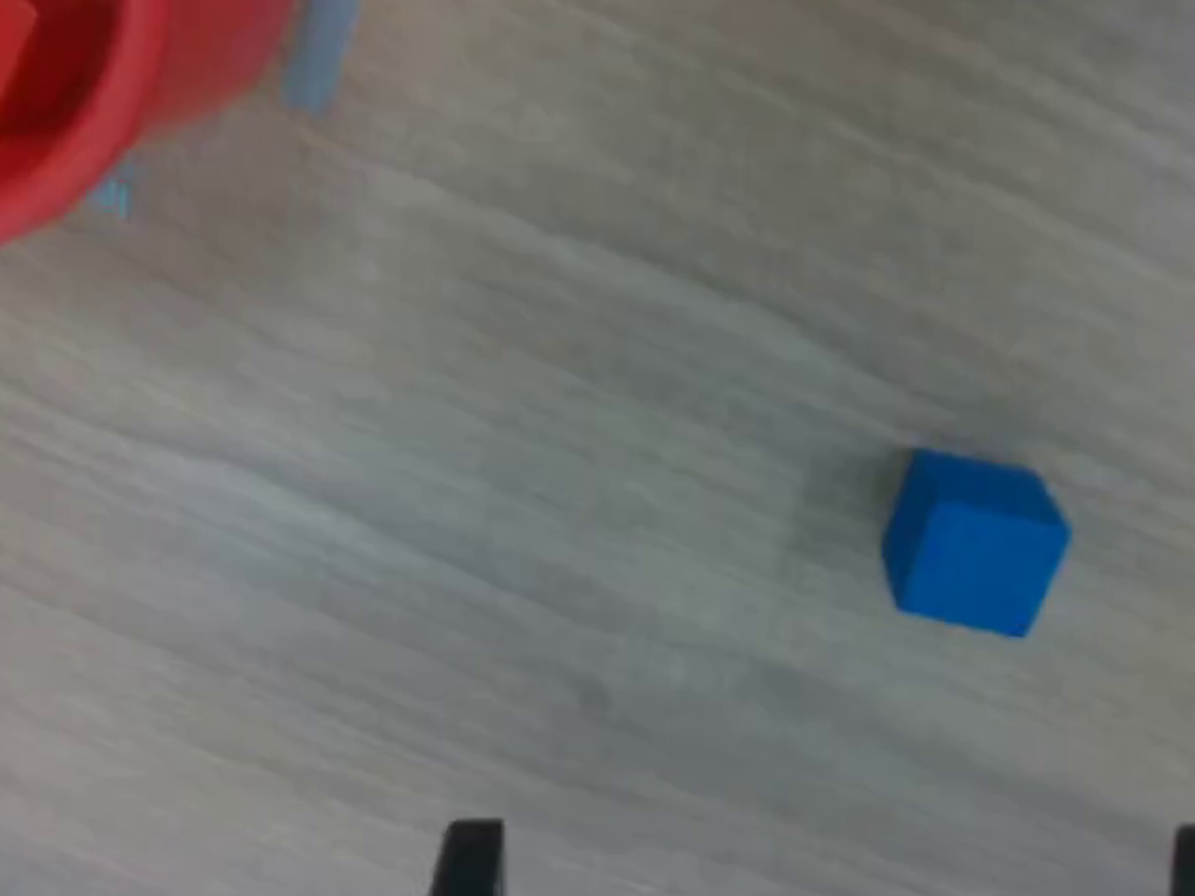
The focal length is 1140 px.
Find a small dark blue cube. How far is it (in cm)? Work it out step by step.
Location: (977, 540)
Edges: (891, 521), (1059, 563)
Size in pixels = sqrt((1059 - 891)^2 + (563 - 521)^2) = 173 px
Actual size: about 3.4 cm
Distance = focal length * actual size / size in pixels = 1140 * 3.4 / 173 = 22.4 cm
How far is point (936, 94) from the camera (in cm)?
20.9
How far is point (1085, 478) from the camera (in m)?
0.235
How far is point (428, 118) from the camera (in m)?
0.221
